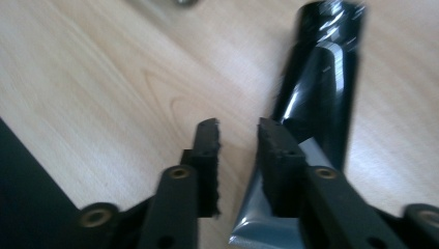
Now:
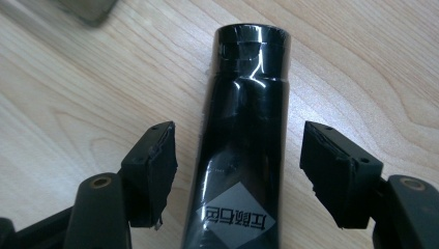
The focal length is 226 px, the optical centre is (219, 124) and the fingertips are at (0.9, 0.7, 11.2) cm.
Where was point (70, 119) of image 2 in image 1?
[157, 80]
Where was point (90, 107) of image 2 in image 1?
[174, 71]
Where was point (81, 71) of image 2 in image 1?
[172, 40]
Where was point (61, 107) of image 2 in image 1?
[151, 69]
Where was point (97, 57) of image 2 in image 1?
[186, 30]
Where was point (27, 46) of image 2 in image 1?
[131, 18]
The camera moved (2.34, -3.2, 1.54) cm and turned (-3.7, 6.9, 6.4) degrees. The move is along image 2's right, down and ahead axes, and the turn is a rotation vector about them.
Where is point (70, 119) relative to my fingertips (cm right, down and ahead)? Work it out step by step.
In image 1: (157, 80)
Lens distortion: small
Corrected for the turn = (157, 80) rotated by (3.7, -6.9, -6.4) degrees = (120, 72)
Shift in x = 120 − 70 = 50 px
Pixels from centre = 120 − 219 = -99 px
Depth = (focal length × move right − pixels from centre × move ahead) ÷ shift = (226 × 2.34 − (-99) × 1.54) ÷ 50 = (528.84 − (-152.46)) ÷ 50 = 681.3 ÷ 50 = 13.6 cm
Right of the camera = (x − centre x) × depth ÷ focal length = (70 − 219) × 13.6 ÷ 226 = -9.0 cm
Down from the camera = (y − centre y) × depth ÷ focal length = (119 − 124) × 13.6 ÷ 226 = -0.3 cm
Offset = (right, down, depth) − fingertips = (-9.0, -0.3, 13.6) − (0.9, 0.7, 11.2) = (-9.9, -1.0, 2.4) cm
Between the fingers? no
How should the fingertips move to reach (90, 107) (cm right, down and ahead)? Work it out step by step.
In image 1: (174, 71)
Lens distortion: small
Corrected for the turn = (174, 71) rotated by (3.7, -6.9, -6.4) degrees = (137, 60)
Shift in x = 137 − 90 = 47 px
Pixels from centre = 137 − 219 = -82 px
Depth = (focal length × move right − pixels from centre × move ahead) ÷ shift = (226 × 2.34 − (-82) × 1.54) ÷ 47 = (528.84 − (-126.28)) ÷ 47 = 655.12 ÷ 47 = 13.9 cm
Right of the camera = (x − centre x) × depth ÷ focal length = (90 − 219) × 13.9 ÷ 226 = -7.9 cm
Down from the camera = (y − centre y) × depth ÷ focal length = (107 − 124) × 13.9 ÷ 226 = -1.0 cm
Offset = (right, down, depth) − fingertips = (-7.9, -1.0, 13.9) − (0.9, 0.7, 11.2) = (-8.8, -1.7, 2.7) cm
Between the fingers? no
